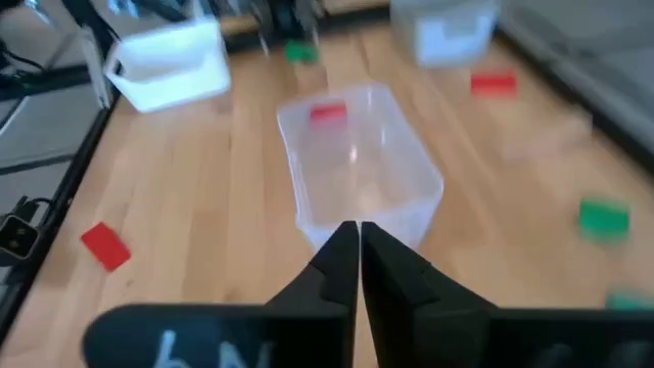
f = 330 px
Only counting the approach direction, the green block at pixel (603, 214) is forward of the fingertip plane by 20 centimeters.
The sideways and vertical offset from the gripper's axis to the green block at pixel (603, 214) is 27 centimeters to the right and 9 centimeters down.
